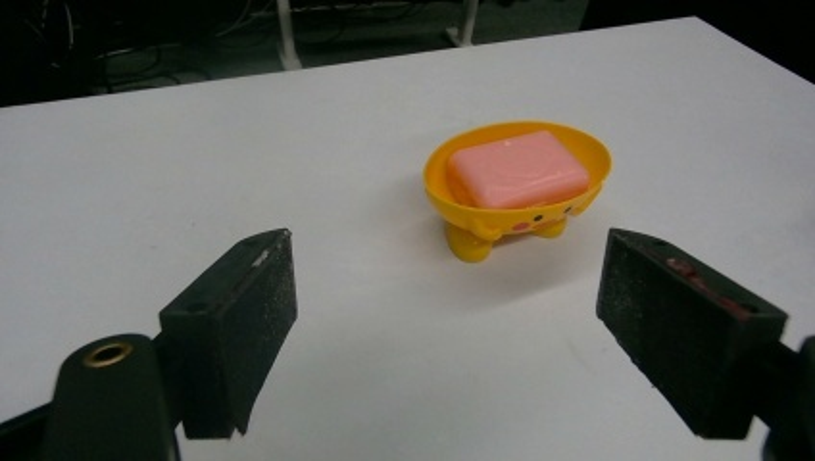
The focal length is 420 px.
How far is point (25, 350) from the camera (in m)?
0.214
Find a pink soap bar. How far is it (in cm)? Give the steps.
Position in the image: (519, 171)
Opposite edges: (455, 187), (575, 160)
Size in the image = √((575 - 455)² + (187 - 160)²) = 123 px
Physical size ≈ 7.6 cm
Depth = focal length × physical size / size in the image = 420 × 7.6 / 123 = 26.0 cm
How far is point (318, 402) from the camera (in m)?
0.211
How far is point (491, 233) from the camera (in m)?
0.241
